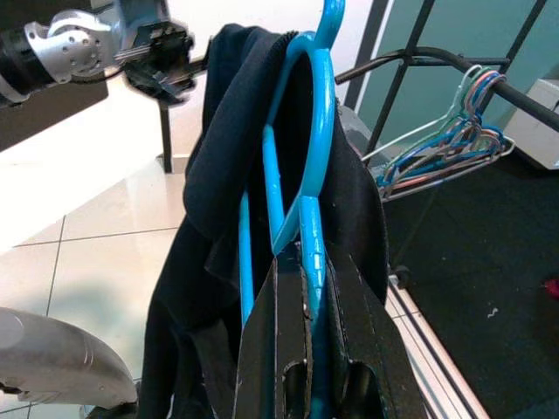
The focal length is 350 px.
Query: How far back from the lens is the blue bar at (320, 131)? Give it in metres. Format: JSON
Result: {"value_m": 0.109}
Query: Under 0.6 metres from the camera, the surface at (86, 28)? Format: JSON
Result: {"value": true}
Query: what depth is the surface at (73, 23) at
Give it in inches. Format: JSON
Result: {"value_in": 13.4}
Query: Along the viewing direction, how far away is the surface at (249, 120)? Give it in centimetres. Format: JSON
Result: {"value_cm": 17.2}
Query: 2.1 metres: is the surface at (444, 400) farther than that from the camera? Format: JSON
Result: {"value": false}
